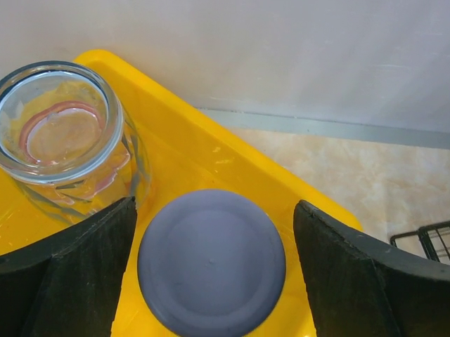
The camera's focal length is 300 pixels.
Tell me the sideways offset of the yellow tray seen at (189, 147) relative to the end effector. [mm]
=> 19 mm to the left
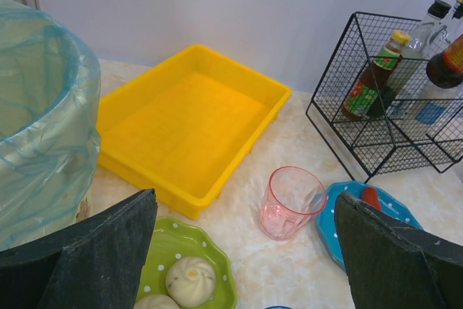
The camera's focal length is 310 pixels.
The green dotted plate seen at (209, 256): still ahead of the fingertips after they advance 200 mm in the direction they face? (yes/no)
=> no
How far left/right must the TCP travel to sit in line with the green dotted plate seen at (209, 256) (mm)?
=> 43 mm to the left
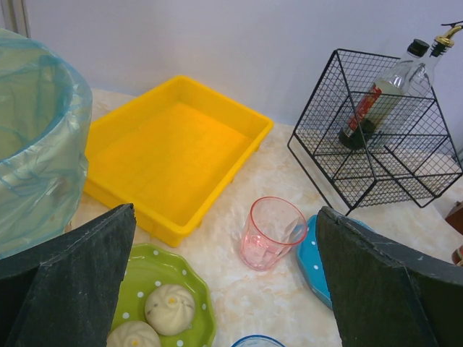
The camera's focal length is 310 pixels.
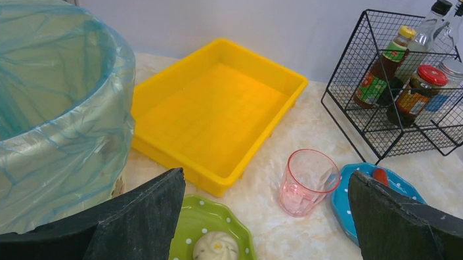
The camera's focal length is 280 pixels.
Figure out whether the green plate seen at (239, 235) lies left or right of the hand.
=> left
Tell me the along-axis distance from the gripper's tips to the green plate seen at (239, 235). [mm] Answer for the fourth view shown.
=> 77 mm
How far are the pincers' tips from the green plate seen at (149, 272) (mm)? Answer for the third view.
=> 303 mm
